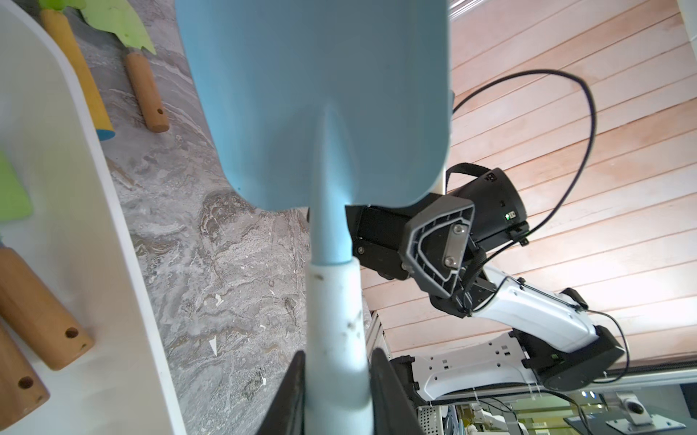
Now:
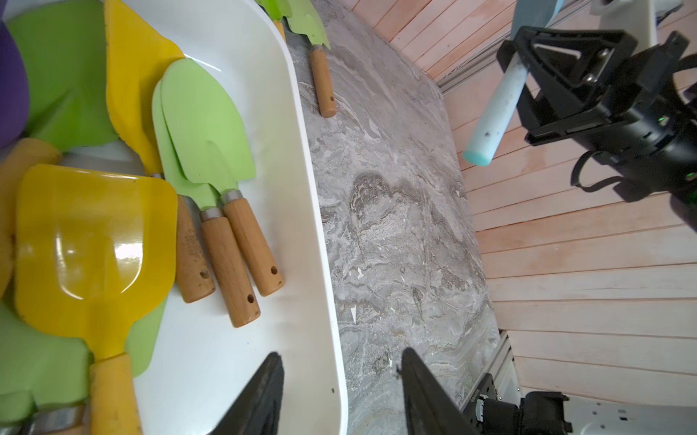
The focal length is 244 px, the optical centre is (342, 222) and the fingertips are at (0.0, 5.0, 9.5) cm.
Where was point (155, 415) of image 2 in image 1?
out of view
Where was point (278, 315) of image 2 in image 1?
[89, 386]
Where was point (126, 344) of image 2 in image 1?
out of view
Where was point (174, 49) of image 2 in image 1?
out of view
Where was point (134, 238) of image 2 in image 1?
out of view
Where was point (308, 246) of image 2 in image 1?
[122, 294]
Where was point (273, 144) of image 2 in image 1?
[59, 174]
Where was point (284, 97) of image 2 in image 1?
[68, 114]
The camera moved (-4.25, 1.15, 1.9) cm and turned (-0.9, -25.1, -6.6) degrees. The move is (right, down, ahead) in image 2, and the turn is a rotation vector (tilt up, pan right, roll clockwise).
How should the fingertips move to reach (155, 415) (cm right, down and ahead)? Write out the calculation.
Match in image 1: out of view, so can't triangulate
Depth ≈ 15.9 cm
Right of the camera ≈ -12.2 cm
Down from the camera ≈ 11.8 cm
Offset = (right, down, depth) - fingertips = (-12.2, 11.8, 15.9) - (0.0, 5.0, 9.5) = (-12.2, 6.8, 6.4) cm
Would the fingertips close on that exact spot? no
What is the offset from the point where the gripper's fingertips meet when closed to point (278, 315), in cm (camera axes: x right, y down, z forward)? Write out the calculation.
Match in image 1: (89, 386)
Lens distortion: small
With the camera's turn undone = (89, 386) rotated by (0.9, 25.1, 6.6) degrees = (239, 321)
Shift in x = 239 - 278 = -39 px
Pixels from centre = 239 - 342 = -103 px
Depth = (focal length × move right - pixels from centre × move ahead) / shift = (244 × (-4.25) - (-103) × 1.9) / (-39) = (-1037 - (-195.7)) / (-39) = -841.3 / (-39) = 21.6 cm
Right of the camera ≈ -5.6 cm
Down from the camera ≈ 7.7 cm
Offset = (right, down, depth) - fingertips = (-5.6, 7.7, 21.6) - (0.0, 5.0, 9.5) = (-5.6, 2.7, 12.1) cm
Would the fingertips close on that exact spot? no
